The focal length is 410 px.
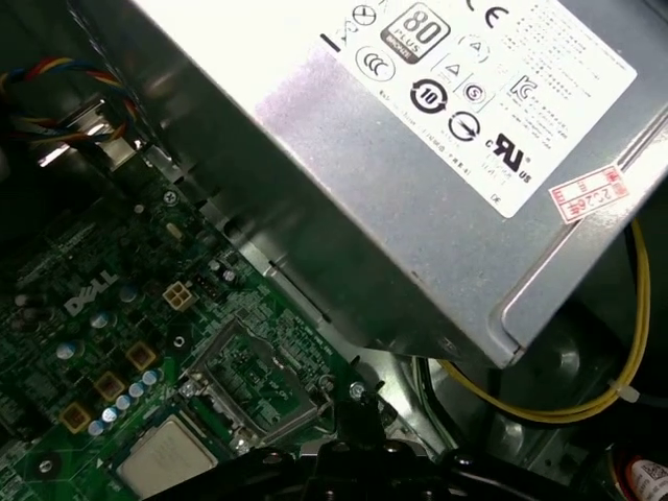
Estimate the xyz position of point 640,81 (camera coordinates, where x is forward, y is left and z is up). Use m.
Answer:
(0.079, -0.059, 0.034)

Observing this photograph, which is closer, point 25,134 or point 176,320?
point 25,134

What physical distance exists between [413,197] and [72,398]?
0.19 meters

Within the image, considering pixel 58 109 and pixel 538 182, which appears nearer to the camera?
pixel 538 182

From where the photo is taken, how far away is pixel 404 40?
0.07 metres

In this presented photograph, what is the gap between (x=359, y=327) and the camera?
154 mm

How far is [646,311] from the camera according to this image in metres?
0.14

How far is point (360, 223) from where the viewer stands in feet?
0.22

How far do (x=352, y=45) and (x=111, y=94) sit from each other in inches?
5.25

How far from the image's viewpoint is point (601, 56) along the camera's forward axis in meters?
0.08

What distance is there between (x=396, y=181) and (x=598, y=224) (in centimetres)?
3.7

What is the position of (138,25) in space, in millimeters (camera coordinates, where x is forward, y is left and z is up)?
(80, 38, 45)

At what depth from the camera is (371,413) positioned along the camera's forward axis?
12.7 centimetres

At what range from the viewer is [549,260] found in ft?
0.23

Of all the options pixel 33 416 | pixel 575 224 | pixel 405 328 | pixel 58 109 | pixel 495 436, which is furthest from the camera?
pixel 495 436

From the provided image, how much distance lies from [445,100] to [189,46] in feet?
0.15

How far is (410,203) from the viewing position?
0.228 feet

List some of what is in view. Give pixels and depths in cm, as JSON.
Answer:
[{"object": "cpu", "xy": [168, 460], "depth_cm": 18.0}]
